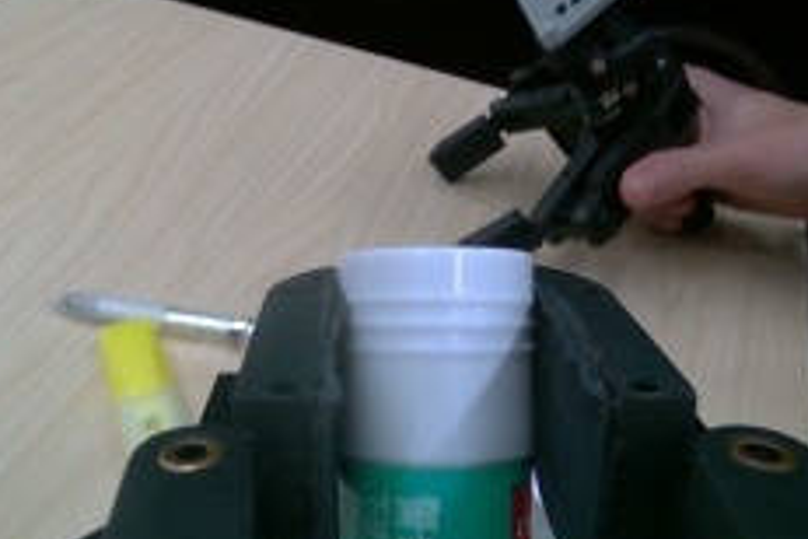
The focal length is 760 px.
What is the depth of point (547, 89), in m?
0.400
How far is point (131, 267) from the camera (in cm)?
37.1
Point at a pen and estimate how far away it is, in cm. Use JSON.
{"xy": [96, 309], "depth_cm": 34.1}
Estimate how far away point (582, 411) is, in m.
0.080
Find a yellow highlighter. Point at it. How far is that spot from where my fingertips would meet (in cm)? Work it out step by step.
Where the fingertips would meet: pixel (425, 334), depth ≈ 11.4 cm
Yellow highlighter: pixel (134, 365), depth ≈ 30.9 cm
Ahead = object depth - fingertip depth = 30.9 - 11.4 = 19.5 cm
Right of the fingertips ≈ -10.2 cm
Down from the fingertips ≈ 2.6 cm
Distance = √(ahead² + right² + down²) = √(19.5² + (-10.2)² + 2.6²) = 22.2 cm
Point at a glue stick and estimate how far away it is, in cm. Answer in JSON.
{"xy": [435, 435], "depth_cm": 8.9}
